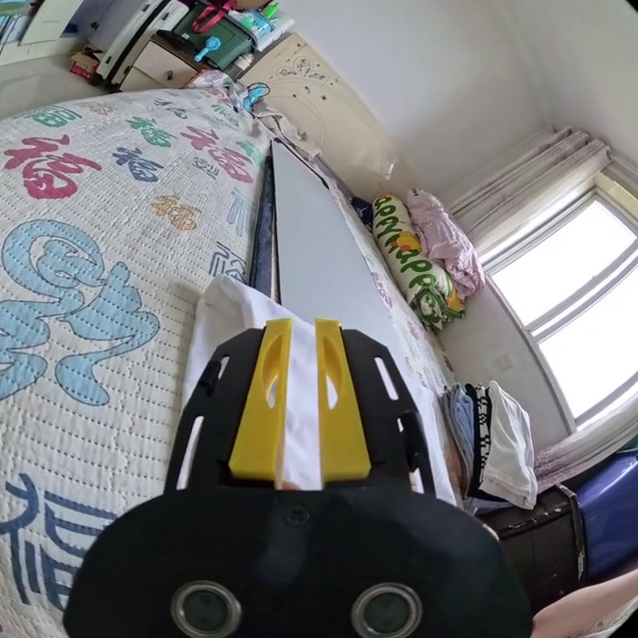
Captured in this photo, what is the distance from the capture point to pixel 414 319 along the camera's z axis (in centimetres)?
234.5

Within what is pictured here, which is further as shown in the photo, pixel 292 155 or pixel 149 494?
pixel 292 155

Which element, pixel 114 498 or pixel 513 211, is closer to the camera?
pixel 114 498

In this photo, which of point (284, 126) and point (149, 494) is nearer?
point (149, 494)

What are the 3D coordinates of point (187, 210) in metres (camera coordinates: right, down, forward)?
(-0.310, -0.258, 0.524)

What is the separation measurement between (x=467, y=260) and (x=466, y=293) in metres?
0.469

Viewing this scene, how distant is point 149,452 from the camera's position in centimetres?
24.3

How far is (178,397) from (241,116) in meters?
2.195

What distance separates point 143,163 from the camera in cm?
47.7

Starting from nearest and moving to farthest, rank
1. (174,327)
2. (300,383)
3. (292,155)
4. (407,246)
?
(174,327) → (300,383) → (292,155) → (407,246)

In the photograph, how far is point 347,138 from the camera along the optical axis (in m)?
2.927

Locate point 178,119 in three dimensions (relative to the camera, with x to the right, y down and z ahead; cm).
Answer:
(-57.0, -83.7, 76.3)

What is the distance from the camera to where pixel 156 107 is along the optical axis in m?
0.671

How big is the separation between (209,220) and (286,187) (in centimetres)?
77.4

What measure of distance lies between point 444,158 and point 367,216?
1754 mm

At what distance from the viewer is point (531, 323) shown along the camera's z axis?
2.620 m

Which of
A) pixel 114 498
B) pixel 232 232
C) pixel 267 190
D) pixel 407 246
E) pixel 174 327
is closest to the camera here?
pixel 114 498

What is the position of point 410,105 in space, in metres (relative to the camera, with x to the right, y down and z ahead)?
(1.317, -2.944, 2.687)

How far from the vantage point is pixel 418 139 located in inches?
120.42

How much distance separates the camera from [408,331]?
1.772m

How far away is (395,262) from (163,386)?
2.657m

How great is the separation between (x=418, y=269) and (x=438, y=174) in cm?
228.5

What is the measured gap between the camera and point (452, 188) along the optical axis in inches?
141.14
